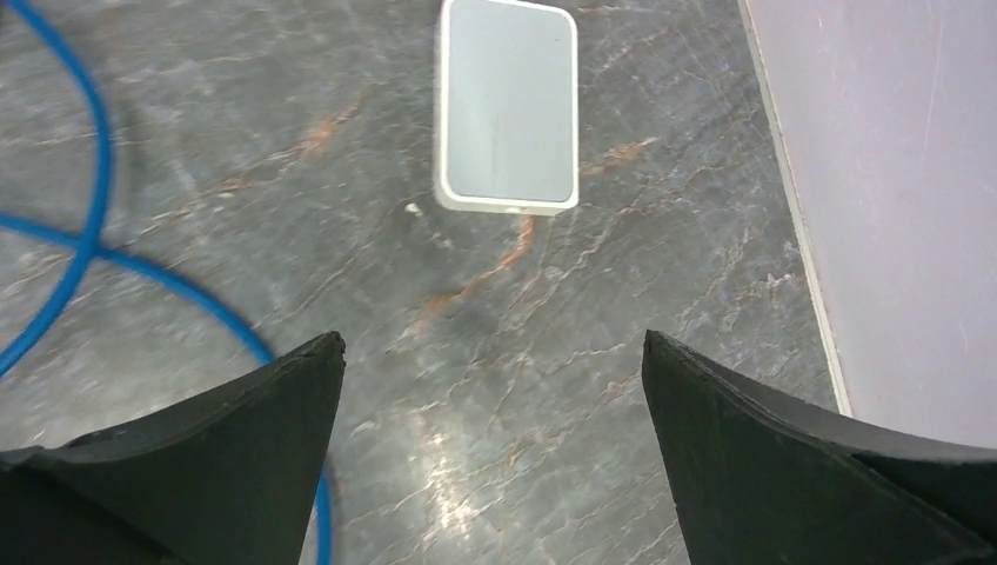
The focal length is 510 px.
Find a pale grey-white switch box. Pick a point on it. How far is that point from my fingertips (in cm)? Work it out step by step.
Where the fingertips would meet: pixel (492, 343), depth ≈ 14.9 cm
Pale grey-white switch box: pixel (507, 50), depth ≈ 24.9 cm
Ahead = object depth - fingertip depth = 24.9 - 14.9 = 10.0 cm
Right of the fingertips ≈ 0.7 cm
Down from the fingertips ≈ -13.2 cm
Total distance = √(ahead² + right² + down²) = √(10.0² + 0.7² + (-13.2)²) = 16.6 cm
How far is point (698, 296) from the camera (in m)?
0.298
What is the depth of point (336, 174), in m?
0.245
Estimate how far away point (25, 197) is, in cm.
21.0
